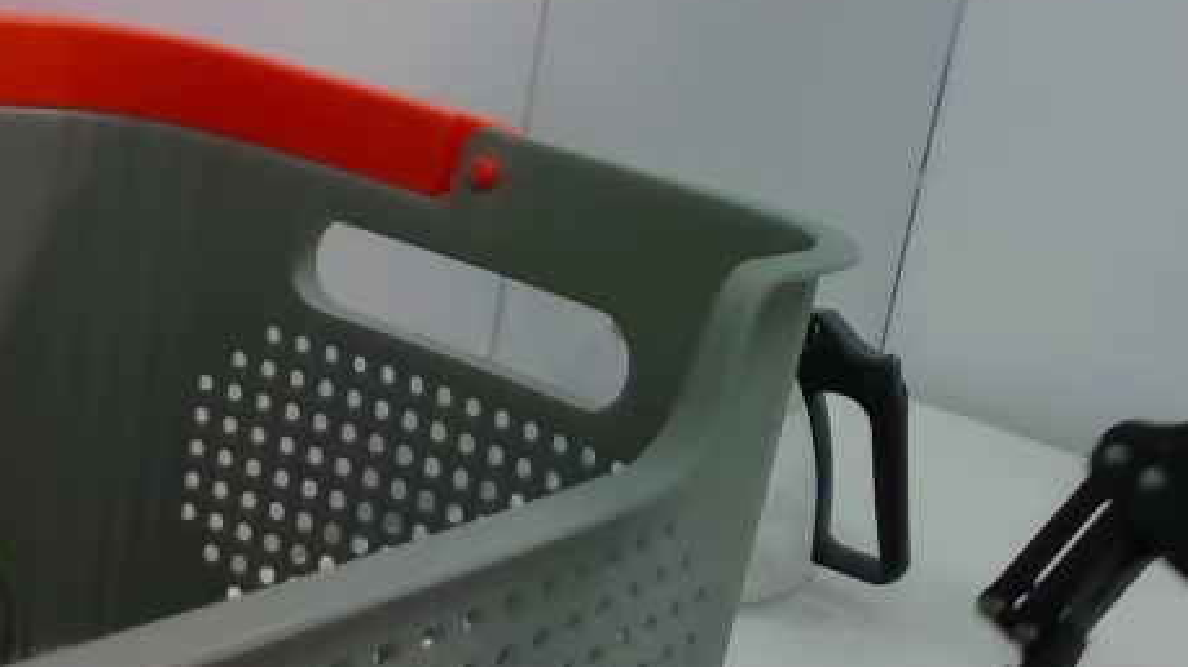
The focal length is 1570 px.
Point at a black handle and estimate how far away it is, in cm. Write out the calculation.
Pixel: (839, 363)
Edge pixels: (851, 326), (857, 576)
Span in pixels = sqrt((857 - 851)**2 + (576 - 326)**2) = 250 px
Real span ~ 10.2 cm
Depth = focal length * real span / span in pixels = 1570 * 10.2 / 250 = 64.1 cm
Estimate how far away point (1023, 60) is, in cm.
92.0
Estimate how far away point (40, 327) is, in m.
0.444
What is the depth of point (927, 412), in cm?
95.2
